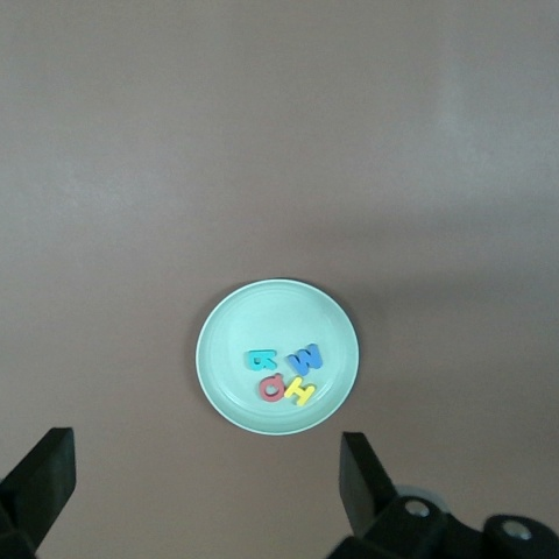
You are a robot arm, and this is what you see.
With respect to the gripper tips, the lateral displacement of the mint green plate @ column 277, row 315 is 6.1 centimeters right.
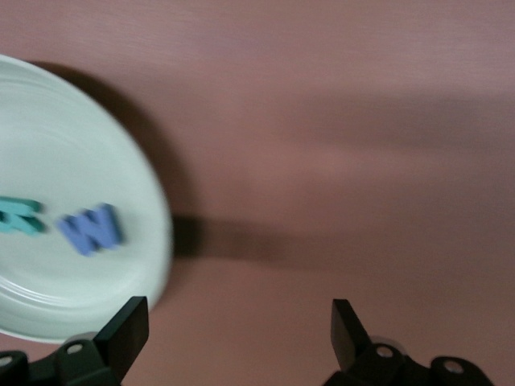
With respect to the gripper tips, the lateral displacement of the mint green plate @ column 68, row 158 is 11.6 centimeters left.
